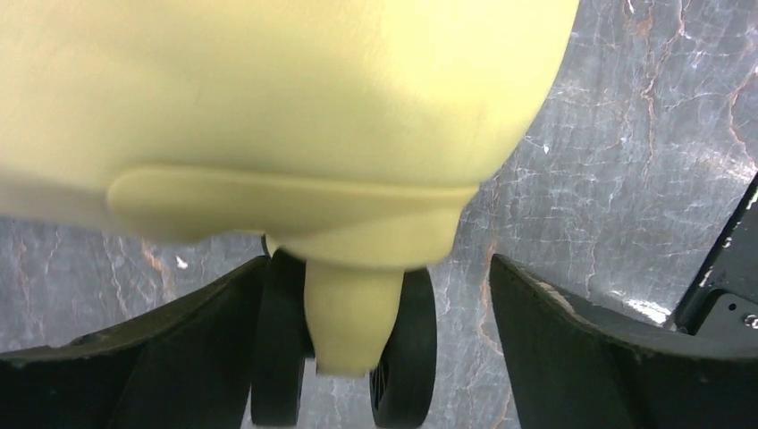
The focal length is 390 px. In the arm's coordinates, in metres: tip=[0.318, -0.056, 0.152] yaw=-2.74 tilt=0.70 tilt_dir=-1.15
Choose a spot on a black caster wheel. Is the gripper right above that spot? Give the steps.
Black caster wheel: pixel (282, 349)
Going straight down, the gripper lands at: (380, 264)
Error right in the image ≈ -0.024 m
Error up in the image ≈ -0.006 m
Image right, in the arm's axes = (cos(yaw), sin(yaw)) = (cos(-2.74), sin(-2.74)) = (-0.920, -0.391)
Image up, in the arm's axes = (-sin(yaw), cos(yaw)) = (0.391, -0.920)
Move = error right × image right + error up × image up = -0.024 × (-0.920, -0.391) + (-0.006) × (0.391, -0.920) = (0.020, 0.015) m
Goal = tip + move = (0.318, -0.056) + (0.020, 0.015) = (0.338, -0.041) m
Distance to move = √(0.020² + 0.015²) = 0.025 m
Lined up (within 0.02 m)? 0.025 ≥ 0.02, so no
